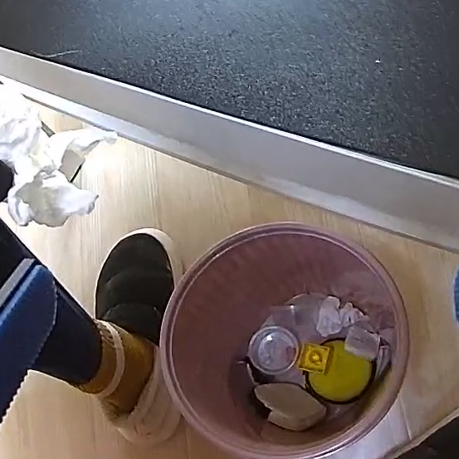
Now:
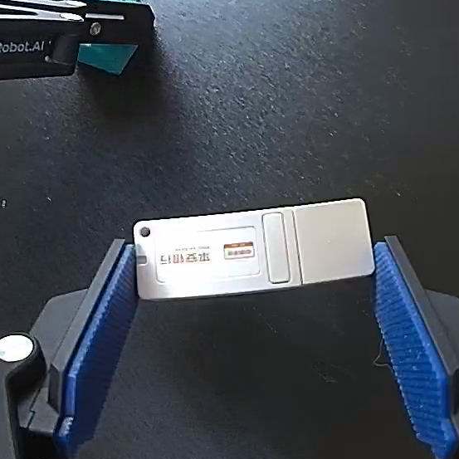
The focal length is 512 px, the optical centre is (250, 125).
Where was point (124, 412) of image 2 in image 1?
[455, 82]
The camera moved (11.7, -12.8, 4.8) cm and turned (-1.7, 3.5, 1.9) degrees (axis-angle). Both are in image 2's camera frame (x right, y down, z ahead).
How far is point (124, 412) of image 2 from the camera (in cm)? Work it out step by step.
Match in image 1: (455, 82)
Lens distortion: too large to triangulate
Depth: about 15.7 cm
